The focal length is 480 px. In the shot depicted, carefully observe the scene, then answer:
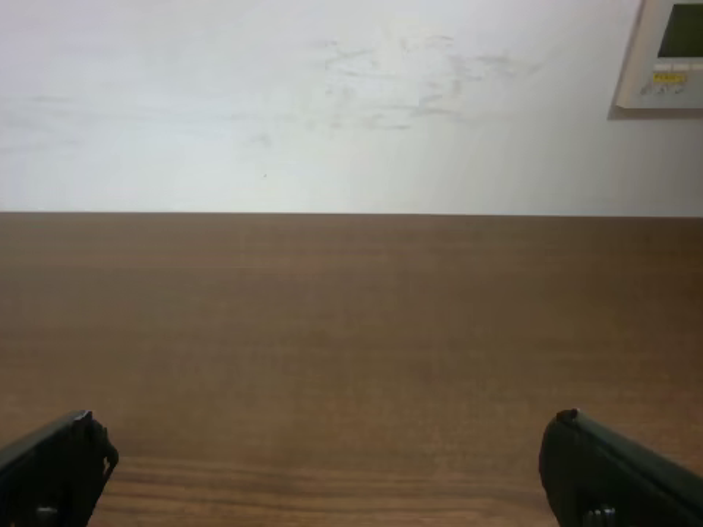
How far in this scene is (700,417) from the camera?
1.118 ft

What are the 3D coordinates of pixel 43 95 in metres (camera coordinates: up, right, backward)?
(0.201, -0.369, -0.541)

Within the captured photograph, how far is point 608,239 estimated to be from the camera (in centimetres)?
59.2

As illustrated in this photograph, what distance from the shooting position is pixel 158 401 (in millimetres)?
327

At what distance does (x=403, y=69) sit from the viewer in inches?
21.67

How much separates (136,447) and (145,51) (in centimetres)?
43.9

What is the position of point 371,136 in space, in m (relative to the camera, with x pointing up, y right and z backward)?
(0.156, 0.023, -0.586)

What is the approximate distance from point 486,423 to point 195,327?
0.245 metres

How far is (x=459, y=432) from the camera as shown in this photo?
0.318 m

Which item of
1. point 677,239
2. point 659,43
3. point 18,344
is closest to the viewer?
point 18,344

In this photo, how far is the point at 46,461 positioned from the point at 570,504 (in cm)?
9.1

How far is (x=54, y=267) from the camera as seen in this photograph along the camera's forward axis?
483mm

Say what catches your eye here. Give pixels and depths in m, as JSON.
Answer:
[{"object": "white wall", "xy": [295, 101], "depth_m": 0.561}]

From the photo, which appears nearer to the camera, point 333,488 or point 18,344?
point 333,488

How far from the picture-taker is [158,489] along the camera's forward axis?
0.877 ft

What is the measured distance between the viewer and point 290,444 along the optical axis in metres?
0.302

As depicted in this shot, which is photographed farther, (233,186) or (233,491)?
(233,186)

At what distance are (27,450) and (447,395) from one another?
12.10 inches
